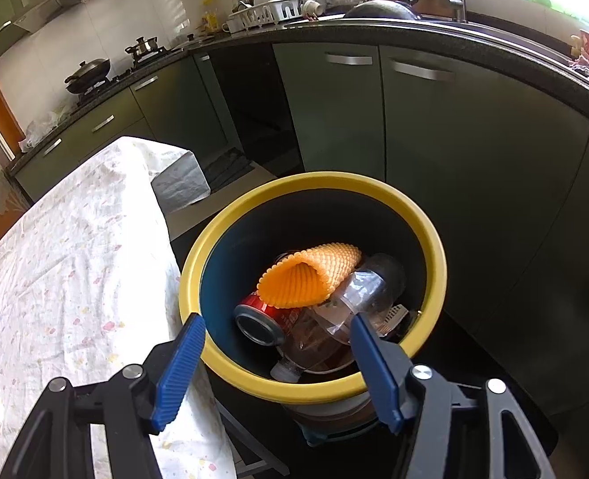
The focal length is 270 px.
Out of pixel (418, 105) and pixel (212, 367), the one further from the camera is pixel (418, 105).
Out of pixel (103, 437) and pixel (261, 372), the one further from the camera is pixel (261, 372).
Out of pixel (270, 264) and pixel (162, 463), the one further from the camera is pixel (270, 264).
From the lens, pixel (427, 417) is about 54mm away.
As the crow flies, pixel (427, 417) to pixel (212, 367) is 162mm.
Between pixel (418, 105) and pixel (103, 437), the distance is 618mm.
